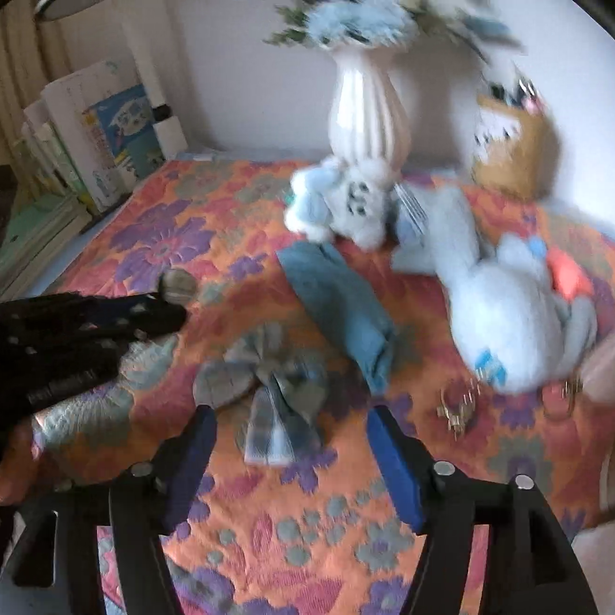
Prompt: How far does the floral orange-and-purple spread lie from the point of view of this shot, in millimeters? Digits only.
Response: 108

Prompt: Determine whether the grey bow-tied rag or the white vase is closer to the camera.
Response: grey bow-tied rag

Prompt: Range to the teal cloth, in millimeters? Digits only.
Response: 162

Prompt: How wide is the teal cloth from the gripper's point of view, in millimeters? Digits only.
Response: 40

Prompt: What is the direct line distance between the white vase at pixel [369, 119] and the teal cloth at pixel [340, 302], in millimeters? Digits only.
Response: 212

Prompt: how far is the grey bow-tied rag at pixel [272, 391] from the floral orange-and-purple spread at pixel [333, 534] in real life
Report lengths in millimeters. Digits only.
Response: 75

